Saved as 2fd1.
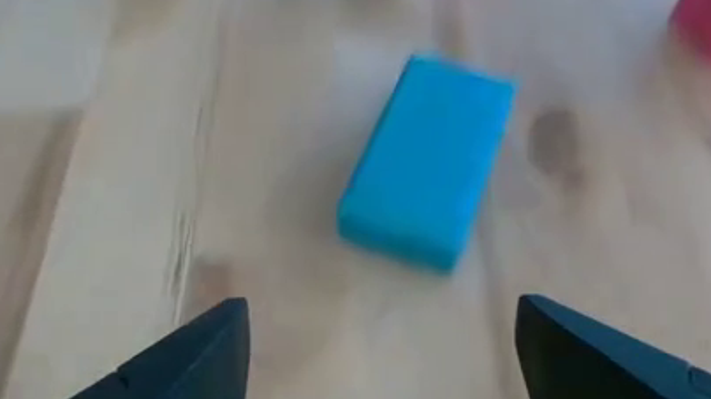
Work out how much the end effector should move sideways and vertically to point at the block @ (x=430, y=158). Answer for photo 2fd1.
0.6 inches right, 0.6 inches up
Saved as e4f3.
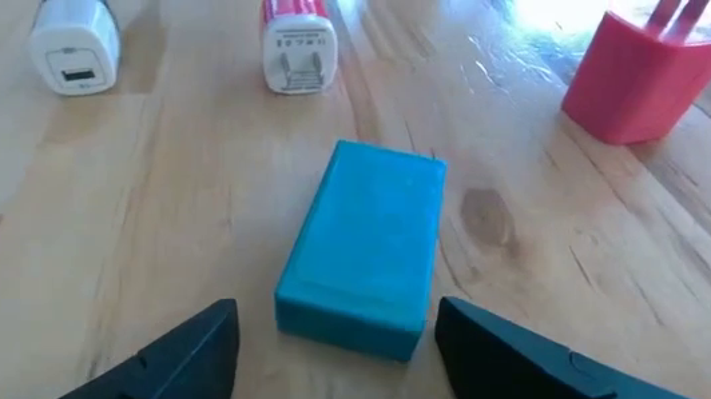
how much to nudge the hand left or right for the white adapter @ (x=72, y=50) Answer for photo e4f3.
3.9 inches left
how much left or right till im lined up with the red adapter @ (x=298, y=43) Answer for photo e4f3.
0.5 inches left
